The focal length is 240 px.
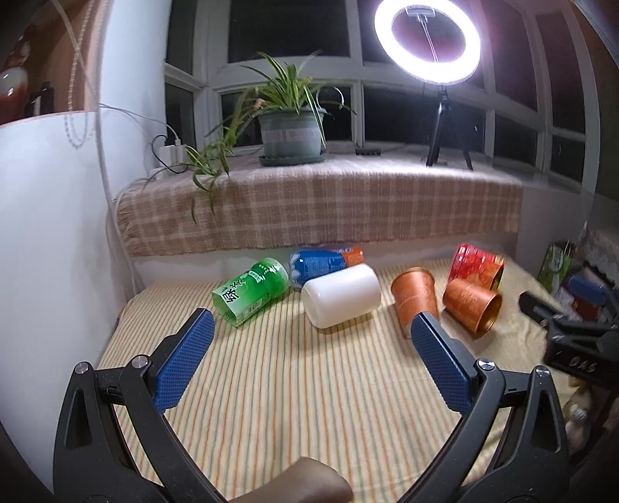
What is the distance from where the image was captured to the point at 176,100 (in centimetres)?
73.0

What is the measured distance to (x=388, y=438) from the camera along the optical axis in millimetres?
167

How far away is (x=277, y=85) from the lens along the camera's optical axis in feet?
1.279

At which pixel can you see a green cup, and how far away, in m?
(252, 291), 0.325 m

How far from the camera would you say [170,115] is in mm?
698

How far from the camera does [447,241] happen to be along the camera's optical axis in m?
0.446

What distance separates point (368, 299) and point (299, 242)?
0.542ft

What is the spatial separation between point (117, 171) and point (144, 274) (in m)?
0.229

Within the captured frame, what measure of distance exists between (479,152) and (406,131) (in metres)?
0.579

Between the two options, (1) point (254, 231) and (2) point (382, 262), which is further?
(2) point (382, 262)

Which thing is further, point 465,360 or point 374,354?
point 374,354

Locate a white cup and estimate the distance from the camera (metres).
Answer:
(341,296), 0.299 metres

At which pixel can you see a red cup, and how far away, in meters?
[477, 265], 0.321 meters

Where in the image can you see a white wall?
(50, 231)

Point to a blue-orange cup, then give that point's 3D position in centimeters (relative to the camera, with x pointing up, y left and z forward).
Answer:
[325, 261], at (-2.4, -2.8, 37.8)

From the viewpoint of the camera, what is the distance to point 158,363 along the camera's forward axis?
63 millimetres

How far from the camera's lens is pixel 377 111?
104.4cm

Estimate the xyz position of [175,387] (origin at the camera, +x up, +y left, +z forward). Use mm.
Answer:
(-51, 48, 66)

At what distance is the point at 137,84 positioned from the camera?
37.0 centimetres

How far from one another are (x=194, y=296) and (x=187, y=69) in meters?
1.021

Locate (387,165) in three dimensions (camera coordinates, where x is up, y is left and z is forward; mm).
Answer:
(152, -152, 416)

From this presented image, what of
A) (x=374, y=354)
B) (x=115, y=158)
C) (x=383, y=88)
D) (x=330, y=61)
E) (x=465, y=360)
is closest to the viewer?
(x=465, y=360)
